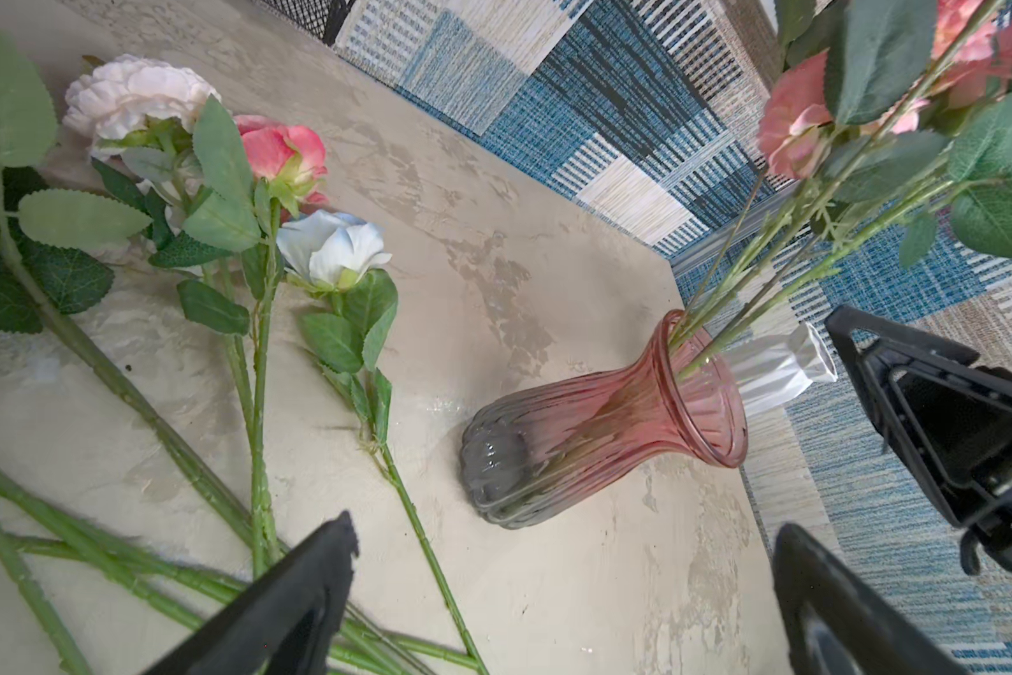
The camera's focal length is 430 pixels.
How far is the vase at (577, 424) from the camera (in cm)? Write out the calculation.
True span ≈ 22.4 cm
Edges: (461, 457), (733, 380)
Span in pixels = √((733 − 461)² + (457 − 380)²) = 283 px
Distance = focal length × true span ÷ span in pixels = 430 × 22.4 ÷ 283 = 34.0 cm
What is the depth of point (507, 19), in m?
0.511
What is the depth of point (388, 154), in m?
0.463
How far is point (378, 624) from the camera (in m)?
0.276
